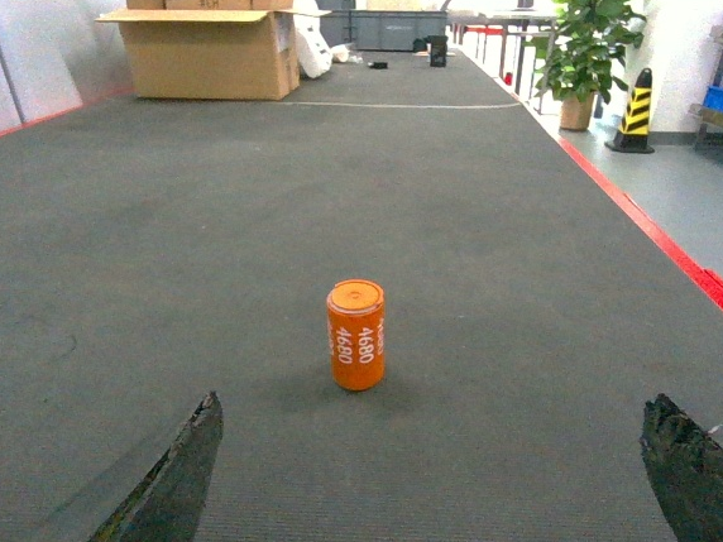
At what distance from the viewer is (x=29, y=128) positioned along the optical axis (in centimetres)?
126.2

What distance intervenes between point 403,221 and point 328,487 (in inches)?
17.72

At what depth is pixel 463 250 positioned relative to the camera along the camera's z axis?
0.634m

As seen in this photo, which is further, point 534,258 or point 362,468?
point 534,258

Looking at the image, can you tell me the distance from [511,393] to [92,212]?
660mm

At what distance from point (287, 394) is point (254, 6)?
1.397 meters

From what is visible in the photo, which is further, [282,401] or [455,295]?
[455,295]

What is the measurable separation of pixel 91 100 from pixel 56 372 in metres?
1.433

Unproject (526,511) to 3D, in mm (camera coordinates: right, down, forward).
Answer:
(104, 152, 313)

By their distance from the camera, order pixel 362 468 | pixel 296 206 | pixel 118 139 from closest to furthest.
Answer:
1. pixel 362 468
2. pixel 296 206
3. pixel 118 139

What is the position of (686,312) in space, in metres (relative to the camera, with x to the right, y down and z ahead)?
(0.334, 0.043, 0.503)

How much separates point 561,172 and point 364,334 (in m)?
0.692

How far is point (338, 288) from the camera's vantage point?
39.8 cm

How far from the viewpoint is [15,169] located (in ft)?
3.172

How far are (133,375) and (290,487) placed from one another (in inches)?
7.30

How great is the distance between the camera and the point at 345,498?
0.326 metres

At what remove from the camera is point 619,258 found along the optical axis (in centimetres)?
61.2

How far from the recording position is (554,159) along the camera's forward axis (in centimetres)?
98.4

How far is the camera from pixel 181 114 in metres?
1.390

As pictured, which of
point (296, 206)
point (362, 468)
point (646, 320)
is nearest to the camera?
point (362, 468)

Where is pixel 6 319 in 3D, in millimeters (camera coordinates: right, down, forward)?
(-352, 48, 515)

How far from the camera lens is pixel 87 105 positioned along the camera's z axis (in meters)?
1.516

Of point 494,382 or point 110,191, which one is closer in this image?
point 494,382
